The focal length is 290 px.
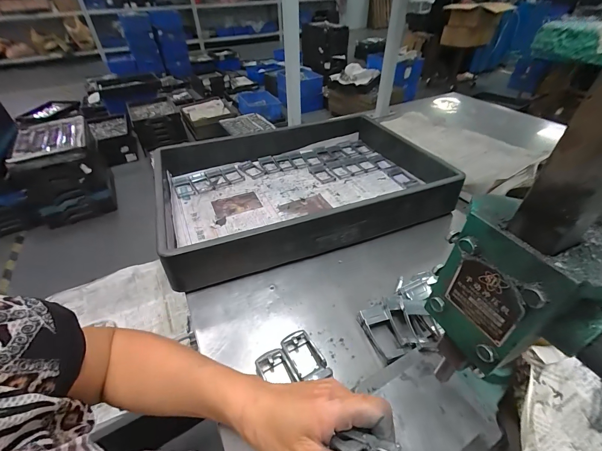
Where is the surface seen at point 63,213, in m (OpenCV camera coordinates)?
(-1.350, -0.069, 1.623)

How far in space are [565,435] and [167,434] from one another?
63.5 centimetres

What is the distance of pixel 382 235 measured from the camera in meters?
0.518

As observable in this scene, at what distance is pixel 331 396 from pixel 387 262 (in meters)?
0.309

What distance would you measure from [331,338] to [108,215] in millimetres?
1954

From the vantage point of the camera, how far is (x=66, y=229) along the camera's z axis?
1.721m

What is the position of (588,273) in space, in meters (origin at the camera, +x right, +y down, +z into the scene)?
(0.122, 0.021, 0.122)

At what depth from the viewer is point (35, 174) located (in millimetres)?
1449

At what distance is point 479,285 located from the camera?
163 millimetres

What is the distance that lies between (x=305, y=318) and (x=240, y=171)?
41.1 cm

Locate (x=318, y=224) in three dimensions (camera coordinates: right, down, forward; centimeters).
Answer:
(2.7, -0.1, 44.1)

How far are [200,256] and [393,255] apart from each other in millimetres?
312

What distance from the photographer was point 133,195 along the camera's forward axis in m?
1.978

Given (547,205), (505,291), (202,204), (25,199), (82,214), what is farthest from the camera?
(82,214)

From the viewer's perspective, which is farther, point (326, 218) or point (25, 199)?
point (25, 199)

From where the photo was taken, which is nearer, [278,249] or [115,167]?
[278,249]

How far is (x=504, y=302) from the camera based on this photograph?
0.151 meters

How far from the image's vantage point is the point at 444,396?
269 millimetres

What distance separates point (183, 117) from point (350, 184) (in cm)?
214.9

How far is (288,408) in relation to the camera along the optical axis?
0.207 m

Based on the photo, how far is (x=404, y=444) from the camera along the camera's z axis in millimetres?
240

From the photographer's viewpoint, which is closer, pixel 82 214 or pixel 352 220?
pixel 352 220

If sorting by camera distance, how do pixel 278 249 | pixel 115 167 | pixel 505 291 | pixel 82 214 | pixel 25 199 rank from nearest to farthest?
1. pixel 505 291
2. pixel 278 249
3. pixel 25 199
4. pixel 82 214
5. pixel 115 167
